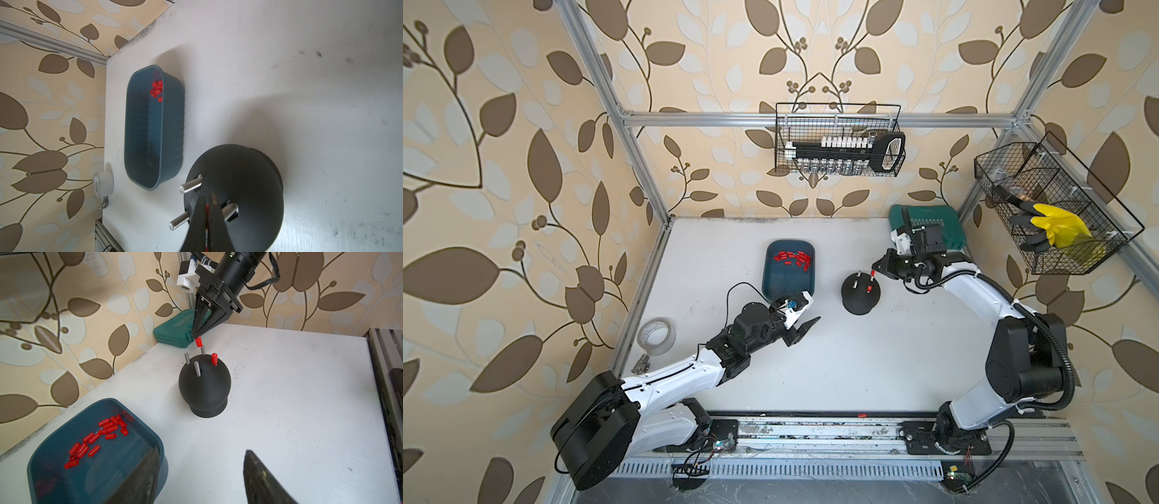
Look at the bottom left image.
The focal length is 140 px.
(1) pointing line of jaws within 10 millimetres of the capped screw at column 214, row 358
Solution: No
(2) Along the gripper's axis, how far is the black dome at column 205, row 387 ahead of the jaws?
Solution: Roughly 166 millimetres.
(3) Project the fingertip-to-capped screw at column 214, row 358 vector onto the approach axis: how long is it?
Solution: 198 millimetres forward.
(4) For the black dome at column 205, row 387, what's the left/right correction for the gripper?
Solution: Around 7 millimetres to the right.
